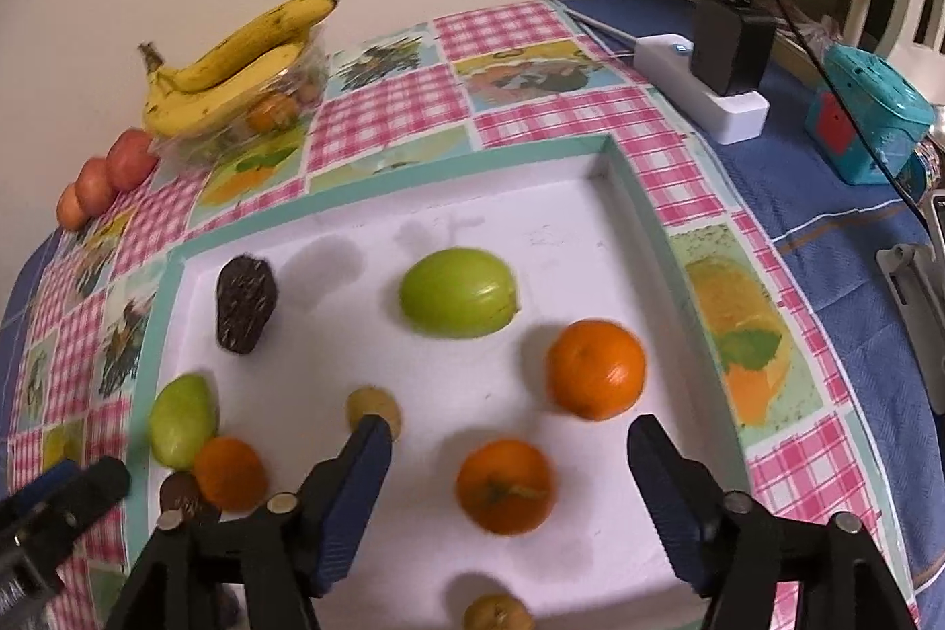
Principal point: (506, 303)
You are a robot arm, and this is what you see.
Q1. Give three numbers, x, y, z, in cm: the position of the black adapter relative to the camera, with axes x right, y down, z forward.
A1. [13.9, -16.5, 18.8]

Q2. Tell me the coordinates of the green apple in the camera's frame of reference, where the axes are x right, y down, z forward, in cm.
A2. [-1.8, -0.8, 15.9]

